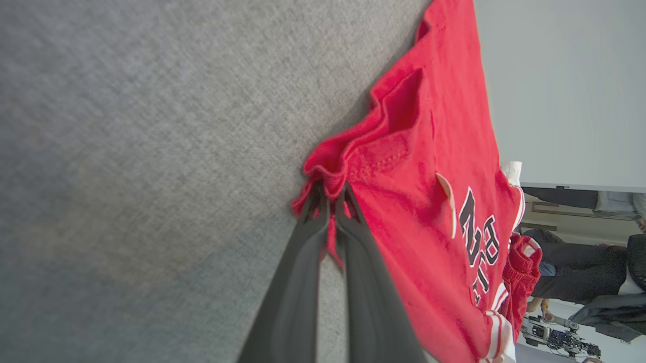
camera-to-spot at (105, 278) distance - 6.4cm
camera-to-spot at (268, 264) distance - 9.1cm
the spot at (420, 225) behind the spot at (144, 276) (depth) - 8.3cm
